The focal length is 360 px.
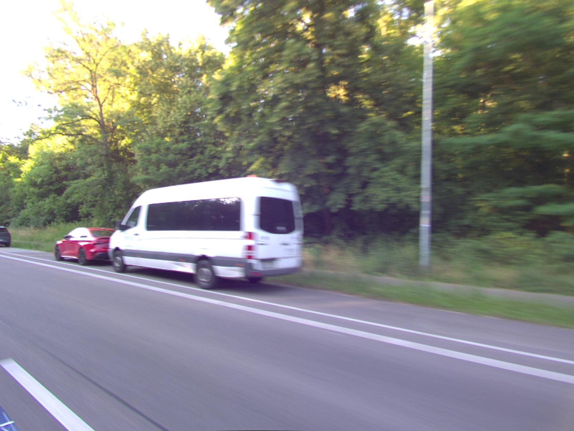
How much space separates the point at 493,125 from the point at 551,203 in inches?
130

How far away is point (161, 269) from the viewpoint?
31.3 feet

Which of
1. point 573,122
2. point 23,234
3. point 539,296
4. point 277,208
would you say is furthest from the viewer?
point 23,234

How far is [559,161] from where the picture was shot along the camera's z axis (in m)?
11.9

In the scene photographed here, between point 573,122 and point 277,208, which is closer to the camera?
point 277,208

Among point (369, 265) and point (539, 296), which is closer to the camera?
point (539, 296)

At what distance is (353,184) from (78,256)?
10656mm

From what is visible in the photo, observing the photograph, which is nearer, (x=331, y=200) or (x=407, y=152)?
(x=407, y=152)

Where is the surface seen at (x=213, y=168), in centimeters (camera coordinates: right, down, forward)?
(-513, -315, 2463)

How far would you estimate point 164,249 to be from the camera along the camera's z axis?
945 cm

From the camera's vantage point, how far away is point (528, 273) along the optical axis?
1019cm

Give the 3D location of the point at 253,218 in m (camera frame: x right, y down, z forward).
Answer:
(-0.74, 0.07, 7.67)

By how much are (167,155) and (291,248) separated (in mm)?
17591

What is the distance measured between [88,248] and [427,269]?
38.2 ft

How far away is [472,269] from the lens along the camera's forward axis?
35.8 ft

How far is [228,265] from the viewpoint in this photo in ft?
25.8

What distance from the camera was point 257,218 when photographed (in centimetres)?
773

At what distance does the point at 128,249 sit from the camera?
34.7ft

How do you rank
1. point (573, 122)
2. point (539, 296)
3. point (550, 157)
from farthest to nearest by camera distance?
point (550, 157) > point (573, 122) > point (539, 296)

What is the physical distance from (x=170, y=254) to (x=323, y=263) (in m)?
4.14

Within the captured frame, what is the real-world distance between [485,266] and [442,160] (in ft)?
12.2

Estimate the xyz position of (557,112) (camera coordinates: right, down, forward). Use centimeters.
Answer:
(731, -272, 1027)

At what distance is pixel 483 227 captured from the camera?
41.1ft
